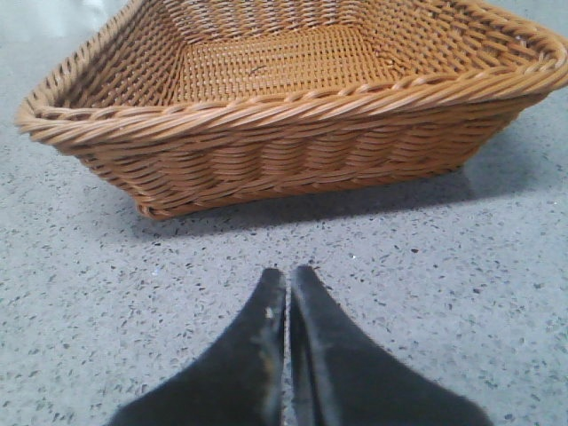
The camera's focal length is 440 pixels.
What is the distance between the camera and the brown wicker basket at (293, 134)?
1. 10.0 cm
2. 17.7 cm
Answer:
2
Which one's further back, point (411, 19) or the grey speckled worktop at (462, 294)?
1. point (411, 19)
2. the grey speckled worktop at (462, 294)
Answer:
1
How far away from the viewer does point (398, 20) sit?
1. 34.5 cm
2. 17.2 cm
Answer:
1
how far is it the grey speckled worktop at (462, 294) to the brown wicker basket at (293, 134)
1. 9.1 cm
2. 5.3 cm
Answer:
1
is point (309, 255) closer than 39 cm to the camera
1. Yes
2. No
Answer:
1
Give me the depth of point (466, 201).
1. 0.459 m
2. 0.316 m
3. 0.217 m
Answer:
3
